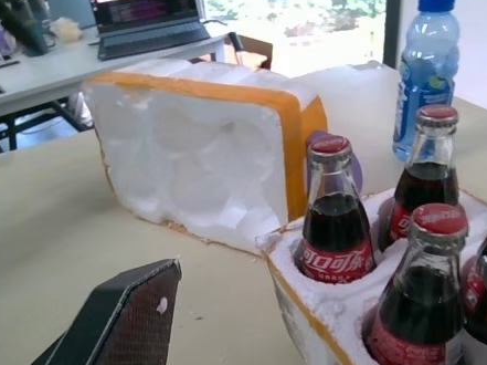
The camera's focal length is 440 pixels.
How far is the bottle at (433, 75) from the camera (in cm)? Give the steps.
Physical size ≈ 6.8 cm
Edges: (398, 72), (454, 77)
Size in the image = √((454 - 398)² + (77 - 72)²) = 56 px
Distance from the camera = focal length × physical size / size in the image = 440 × 6.8 / 56 = 53.4 cm
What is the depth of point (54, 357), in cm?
6.2
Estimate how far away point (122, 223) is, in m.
0.549
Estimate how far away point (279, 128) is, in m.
0.370
